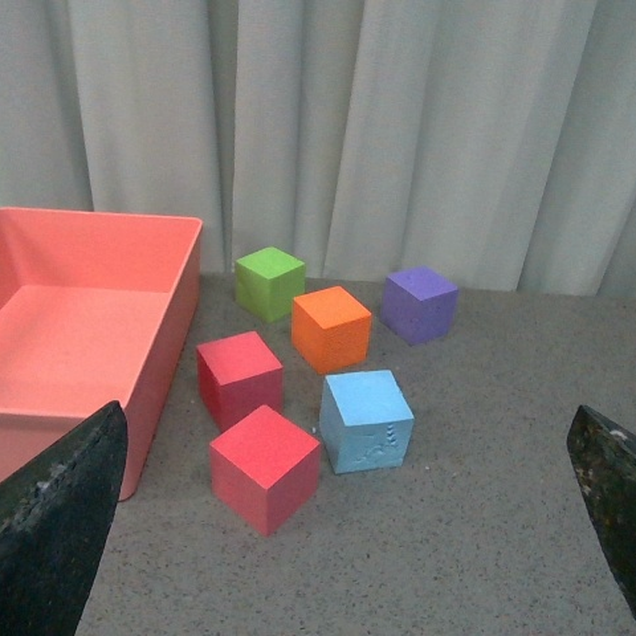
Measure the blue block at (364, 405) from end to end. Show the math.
Real size ≈ 8.1 cm
Edges: (360, 372), (372, 468)
Size in pixels = √((372 - 360)² + (468 - 372)²) = 97 px
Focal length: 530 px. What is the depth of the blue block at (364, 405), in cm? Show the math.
Depth = focal length · real size / size in pixels = 530 · 8.1 / 97 = 44.3 cm
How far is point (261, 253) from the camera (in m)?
0.642
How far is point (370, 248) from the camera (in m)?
0.693
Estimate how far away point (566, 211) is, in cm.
67.0
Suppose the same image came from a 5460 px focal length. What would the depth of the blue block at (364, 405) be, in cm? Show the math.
Depth = focal length · real size / size in pixels = 5460 · 8.1 / 97 = 455.9 cm
